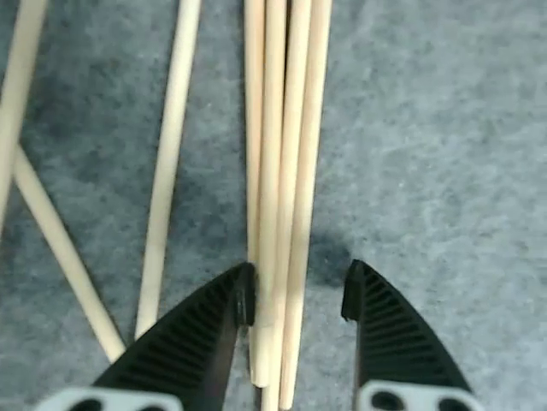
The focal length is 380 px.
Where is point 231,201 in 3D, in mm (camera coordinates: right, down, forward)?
(-17, -1, 124)

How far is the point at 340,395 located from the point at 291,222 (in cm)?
6.2

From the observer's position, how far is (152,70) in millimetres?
118

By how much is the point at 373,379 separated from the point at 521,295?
0.079m

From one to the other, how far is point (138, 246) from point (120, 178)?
2.2 centimetres

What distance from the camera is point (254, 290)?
12.7 centimetres

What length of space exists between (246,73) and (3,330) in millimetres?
114

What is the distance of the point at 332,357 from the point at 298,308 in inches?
0.80

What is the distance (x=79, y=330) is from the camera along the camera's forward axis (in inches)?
4.97

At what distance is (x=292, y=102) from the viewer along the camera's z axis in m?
0.119

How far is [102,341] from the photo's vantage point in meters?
0.123

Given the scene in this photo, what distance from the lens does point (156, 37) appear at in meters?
0.117

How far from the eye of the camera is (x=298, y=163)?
0.402ft

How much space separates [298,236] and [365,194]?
2.5cm

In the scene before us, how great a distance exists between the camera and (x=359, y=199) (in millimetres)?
124

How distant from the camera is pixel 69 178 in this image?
0.399 ft

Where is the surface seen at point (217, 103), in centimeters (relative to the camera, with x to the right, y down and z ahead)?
(-2.0, -3.2, 12.0)

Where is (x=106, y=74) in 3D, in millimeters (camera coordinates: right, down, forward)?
(-54, -40, 118)
